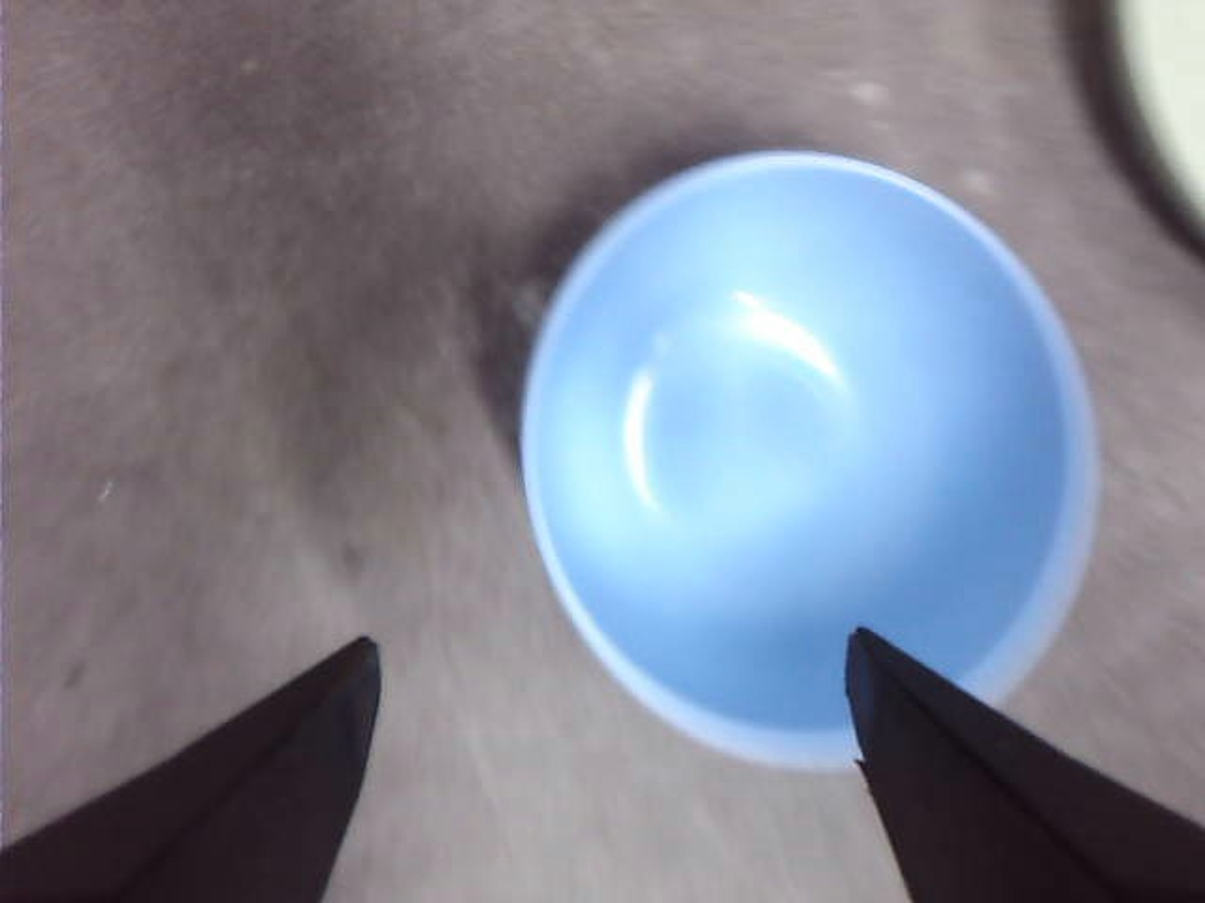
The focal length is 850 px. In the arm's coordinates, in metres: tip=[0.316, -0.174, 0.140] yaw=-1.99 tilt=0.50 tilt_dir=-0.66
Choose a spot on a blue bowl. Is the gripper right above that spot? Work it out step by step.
Blue bowl: pixel (810, 412)
Spot straight below the gripper: (585, 623)
Offset right in the picture ≈ 0.070 m
Offset up in the picture ≈ 0.055 m
Picture right, in the arm's axes = (cos(yaw), sin(yaw)) = (cos(-1.99), sin(-1.99)) = (-0.407, -0.913)
Picture up, in the arm's axes = (-sin(yaw), cos(yaw)) = (0.913, -0.407)
Move = offset right × picture right + offset up × picture up = 0.070 × (-0.407, -0.913) + 0.055 × (0.913, -0.407) = (0.022, -0.086) m
New position = tip + move = (0.316, -0.174) + (0.022, -0.086) = (0.338, -0.260) m
Distance to move = √(0.022² + (-0.086)²) = 0.089 m
Lined up (within 0.02 m)? 0.089 ≥ 0.02, so no
